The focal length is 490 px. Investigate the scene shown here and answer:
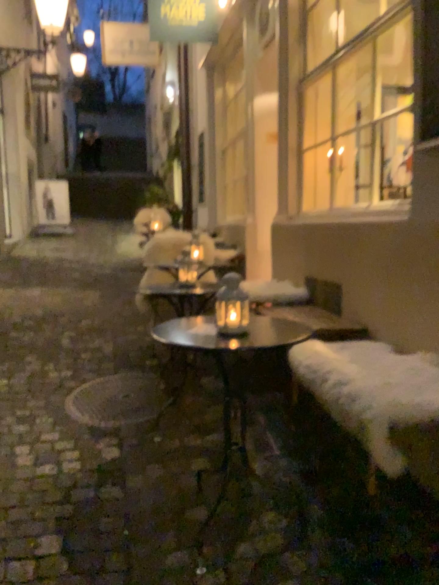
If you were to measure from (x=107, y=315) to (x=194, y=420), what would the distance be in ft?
6.48

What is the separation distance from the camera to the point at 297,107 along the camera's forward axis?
3592 millimetres

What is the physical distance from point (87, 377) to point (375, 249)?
1930mm

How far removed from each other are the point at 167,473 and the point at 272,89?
3471 mm

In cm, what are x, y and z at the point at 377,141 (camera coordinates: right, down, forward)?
(84, -76, 257)

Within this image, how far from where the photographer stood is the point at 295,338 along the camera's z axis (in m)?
1.57

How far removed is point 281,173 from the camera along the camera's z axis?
3.76 metres

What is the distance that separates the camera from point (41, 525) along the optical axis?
1.79 meters

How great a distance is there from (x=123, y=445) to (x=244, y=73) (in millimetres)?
4005

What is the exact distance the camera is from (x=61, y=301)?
4.60 metres

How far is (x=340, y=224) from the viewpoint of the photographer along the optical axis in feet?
8.74

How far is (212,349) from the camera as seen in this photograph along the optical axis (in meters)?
1.60

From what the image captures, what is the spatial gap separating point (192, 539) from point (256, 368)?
4.83ft

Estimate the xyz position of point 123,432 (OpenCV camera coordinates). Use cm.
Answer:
(-48, 74, 248)

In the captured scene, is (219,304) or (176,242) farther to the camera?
(176,242)

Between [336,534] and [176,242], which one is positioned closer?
[336,534]

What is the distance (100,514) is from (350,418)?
1.01 m

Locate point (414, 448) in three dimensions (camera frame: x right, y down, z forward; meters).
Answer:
(0.83, 0.69, 2.07)

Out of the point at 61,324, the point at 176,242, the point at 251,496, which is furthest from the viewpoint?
the point at 61,324

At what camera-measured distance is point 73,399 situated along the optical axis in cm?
281

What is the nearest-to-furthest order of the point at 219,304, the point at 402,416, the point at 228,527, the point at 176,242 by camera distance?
the point at 402,416
the point at 219,304
the point at 228,527
the point at 176,242

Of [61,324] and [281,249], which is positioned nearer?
[281,249]

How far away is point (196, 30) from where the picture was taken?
3.94m
